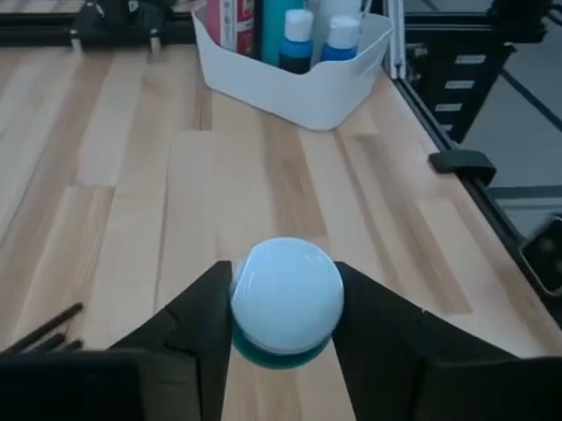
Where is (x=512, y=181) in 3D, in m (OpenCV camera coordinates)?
(1.021, -0.127, 1.747)

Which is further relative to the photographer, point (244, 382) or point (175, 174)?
point (175, 174)

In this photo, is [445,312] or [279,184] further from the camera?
[279,184]

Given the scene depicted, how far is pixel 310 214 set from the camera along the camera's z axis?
1.069 feet

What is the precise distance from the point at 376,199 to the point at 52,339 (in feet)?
0.898

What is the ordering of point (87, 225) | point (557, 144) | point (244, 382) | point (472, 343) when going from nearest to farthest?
point (472, 343), point (244, 382), point (87, 225), point (557, 144)

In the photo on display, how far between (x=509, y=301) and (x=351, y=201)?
0.139 meters

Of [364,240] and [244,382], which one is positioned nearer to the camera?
[244,382]

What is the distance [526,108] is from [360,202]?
2353 millimetres

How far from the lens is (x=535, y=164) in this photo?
1.852 meters

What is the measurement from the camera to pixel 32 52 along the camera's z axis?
498mm

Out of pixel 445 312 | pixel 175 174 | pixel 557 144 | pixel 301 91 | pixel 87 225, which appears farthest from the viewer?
pixel 557 144

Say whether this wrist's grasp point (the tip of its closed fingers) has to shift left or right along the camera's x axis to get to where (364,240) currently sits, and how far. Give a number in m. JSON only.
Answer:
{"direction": "right", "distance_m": 0.064}

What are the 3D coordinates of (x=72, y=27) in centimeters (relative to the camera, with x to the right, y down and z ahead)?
(-28.6, -25.1, 49.8)

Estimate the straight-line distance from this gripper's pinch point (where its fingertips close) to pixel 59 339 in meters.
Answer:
0.194

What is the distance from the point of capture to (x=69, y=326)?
0.237 m

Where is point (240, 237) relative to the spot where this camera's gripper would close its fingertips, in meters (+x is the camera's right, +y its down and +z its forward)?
(-0.035, 0.002, 0.192)

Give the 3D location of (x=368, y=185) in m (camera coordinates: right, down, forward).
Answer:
(0.080, -0.023, 0.358)

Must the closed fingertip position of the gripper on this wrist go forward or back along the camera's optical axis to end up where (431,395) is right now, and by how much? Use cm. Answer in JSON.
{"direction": "back", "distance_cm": 5.0}

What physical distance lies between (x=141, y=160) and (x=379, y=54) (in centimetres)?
27.4

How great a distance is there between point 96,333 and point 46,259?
0.261 feet

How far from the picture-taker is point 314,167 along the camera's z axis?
1.215ft

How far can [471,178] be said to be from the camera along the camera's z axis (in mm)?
377

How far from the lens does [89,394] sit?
34 mm

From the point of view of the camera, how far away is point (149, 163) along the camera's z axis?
14.01 inches

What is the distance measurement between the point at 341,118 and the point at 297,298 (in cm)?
35.3

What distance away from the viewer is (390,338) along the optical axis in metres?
0.072
